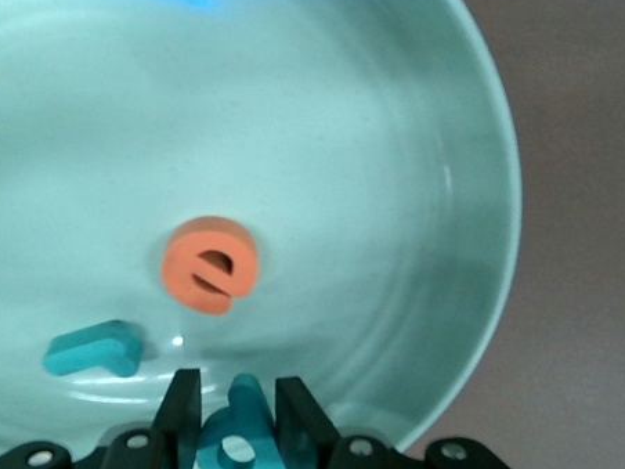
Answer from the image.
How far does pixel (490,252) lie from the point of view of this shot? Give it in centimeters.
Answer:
about 13.3 centimeters
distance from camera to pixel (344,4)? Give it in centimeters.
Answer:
about 11.2 centimeters
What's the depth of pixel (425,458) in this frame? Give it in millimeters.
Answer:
about 112 millimeters
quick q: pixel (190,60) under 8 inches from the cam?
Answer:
yes
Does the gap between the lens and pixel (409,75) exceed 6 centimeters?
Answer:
yes
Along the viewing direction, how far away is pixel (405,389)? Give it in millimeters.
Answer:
about 159 millimeters
